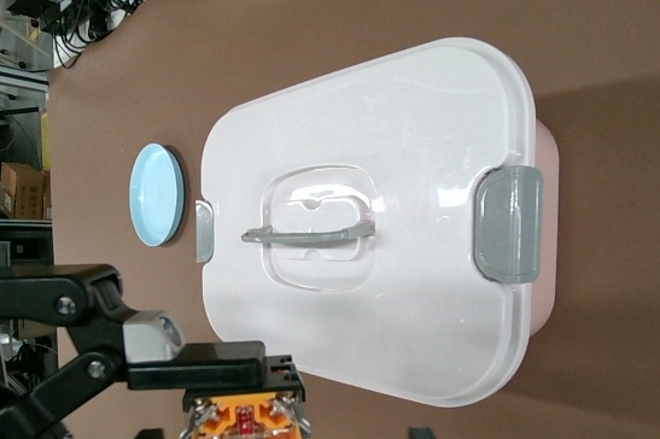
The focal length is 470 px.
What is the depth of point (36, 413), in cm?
18.5
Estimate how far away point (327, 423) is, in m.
0.585
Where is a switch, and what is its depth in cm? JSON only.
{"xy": [243, 433], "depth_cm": 16.5}
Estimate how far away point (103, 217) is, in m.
1.050
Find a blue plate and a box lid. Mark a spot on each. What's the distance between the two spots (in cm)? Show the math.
Blue plate: pixel (158, 191), depth: about 83.9 cm
Box lid: pixel (410, 162), depth: about 30.6 cm
Offset in the image plane: about 35.3 cm
Depth offset = 83.9 - 30.6 = 53.3 cm
Distance = sqrt(offset in the image plane^2 + depth offset^2) = sqrt(35.3^2 + 53.3^2) = 63.9 cm
